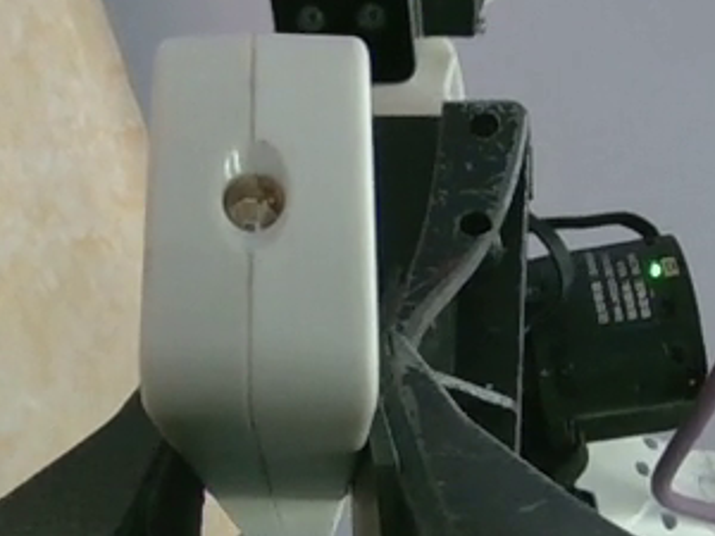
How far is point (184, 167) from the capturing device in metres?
0.09

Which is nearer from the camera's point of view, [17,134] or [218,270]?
[218,270]

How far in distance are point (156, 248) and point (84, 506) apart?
0.074 feet

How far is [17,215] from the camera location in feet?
2.06

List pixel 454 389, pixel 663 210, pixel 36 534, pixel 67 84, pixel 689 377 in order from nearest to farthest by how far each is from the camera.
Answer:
pixel 36 534 → pixel 454 389 → pixel 689 377 → pixel 67 84 → pixel 663 210

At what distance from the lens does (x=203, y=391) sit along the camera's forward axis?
0.09 metres

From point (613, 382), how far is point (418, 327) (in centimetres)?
14.3

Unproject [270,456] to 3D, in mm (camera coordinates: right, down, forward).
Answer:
(-9, 19, 103)

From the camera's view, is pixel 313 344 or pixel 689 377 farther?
pixel 689 377

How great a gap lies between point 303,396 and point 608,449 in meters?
0.35

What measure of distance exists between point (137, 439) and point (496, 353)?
0.535 ft

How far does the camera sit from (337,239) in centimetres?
8.9

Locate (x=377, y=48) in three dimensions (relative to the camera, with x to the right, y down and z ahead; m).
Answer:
(0.005, -0.064, 0.297)

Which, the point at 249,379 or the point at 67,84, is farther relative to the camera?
the point at 67,84

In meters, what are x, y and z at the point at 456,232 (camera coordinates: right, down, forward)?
(0.023, -0.008, 0.241)

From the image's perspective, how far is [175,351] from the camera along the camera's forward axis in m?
0.09

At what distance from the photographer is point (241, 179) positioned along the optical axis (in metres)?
0.09

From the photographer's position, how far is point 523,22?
31.73 inches

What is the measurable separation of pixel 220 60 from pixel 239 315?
2.3 centimetres

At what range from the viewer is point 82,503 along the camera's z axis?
8.7cm

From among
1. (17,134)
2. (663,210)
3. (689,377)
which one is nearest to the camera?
(689,377)

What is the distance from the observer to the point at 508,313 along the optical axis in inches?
10.22

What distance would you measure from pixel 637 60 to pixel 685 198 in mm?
113
